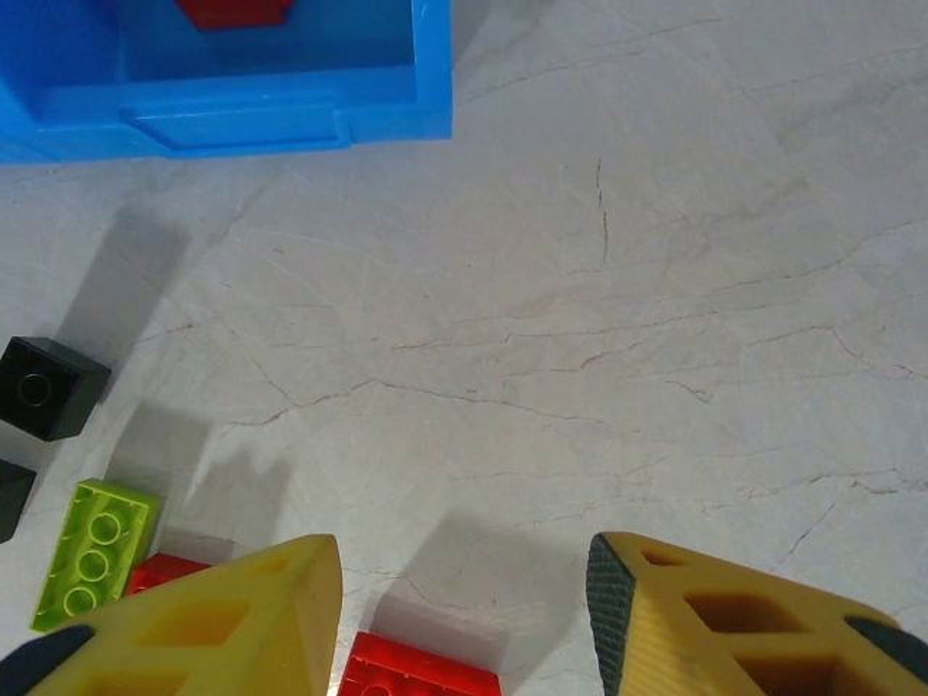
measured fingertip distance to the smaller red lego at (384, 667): 6.4 inches
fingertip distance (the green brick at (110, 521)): 8.2 inches
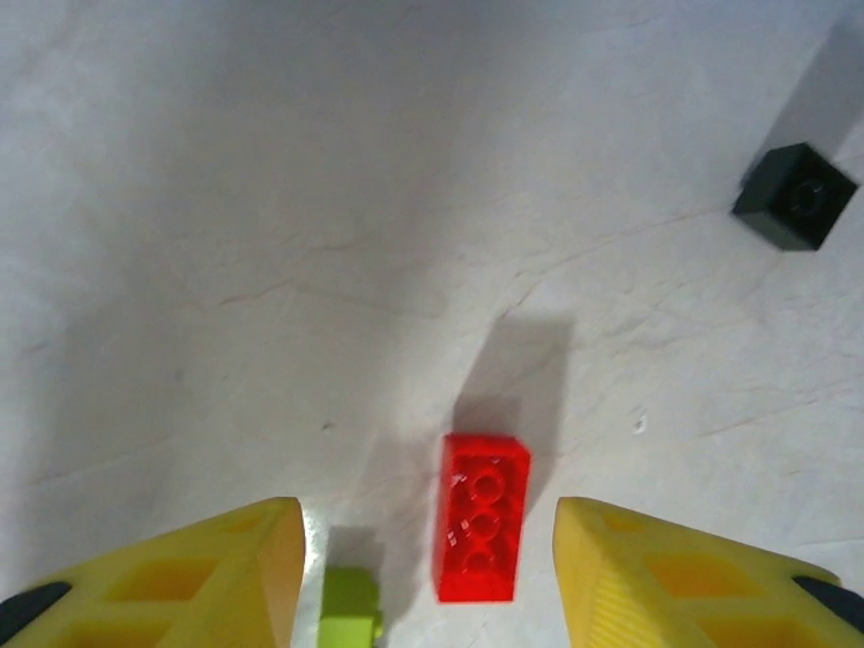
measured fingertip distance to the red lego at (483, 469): 4.5 inches
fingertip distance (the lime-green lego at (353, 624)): 5.1 inches
